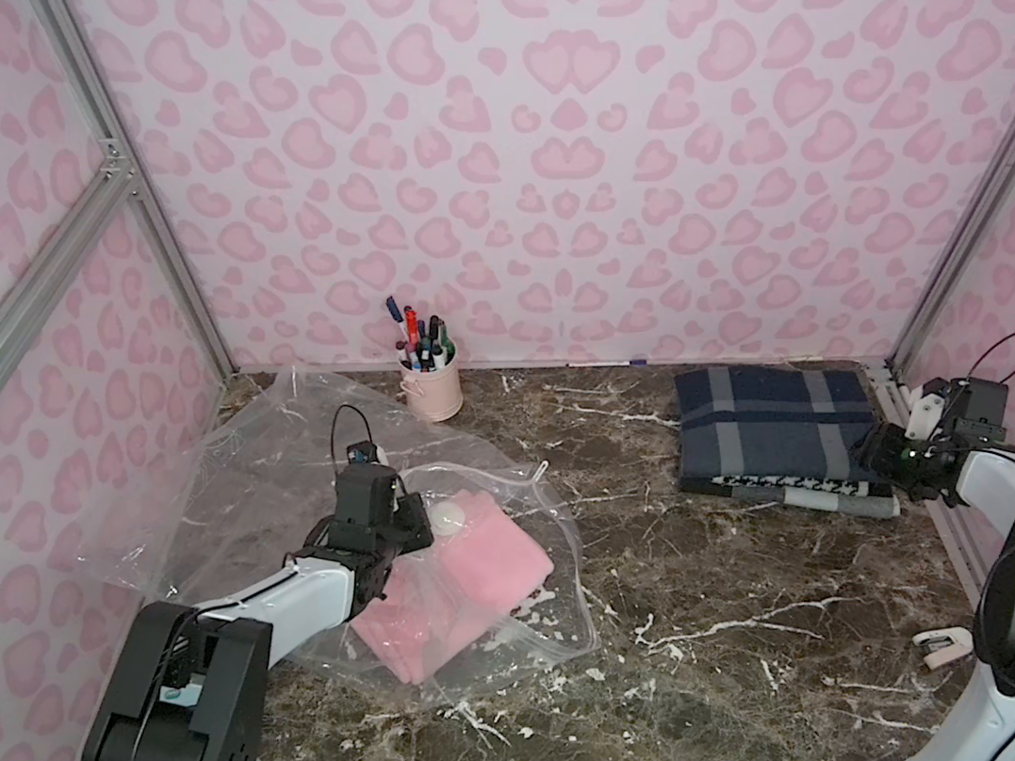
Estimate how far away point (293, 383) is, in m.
1.180
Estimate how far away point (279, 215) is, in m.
1.053
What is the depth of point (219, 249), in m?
1.092
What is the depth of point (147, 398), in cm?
104.5
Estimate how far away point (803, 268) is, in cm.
112.9
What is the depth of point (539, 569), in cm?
95.8
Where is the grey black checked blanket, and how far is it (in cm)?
(875, 507), 101.0 cm
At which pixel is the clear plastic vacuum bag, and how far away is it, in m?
(495, 589), 0.957 m
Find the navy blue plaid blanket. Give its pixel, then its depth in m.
(801, 421), 1.037 m
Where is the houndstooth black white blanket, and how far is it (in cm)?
(834, 486), 101.2 cm
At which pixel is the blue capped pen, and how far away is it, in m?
(390, 302), 1.088 m
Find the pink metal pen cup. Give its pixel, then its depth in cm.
(437, 397), 112.5 cm
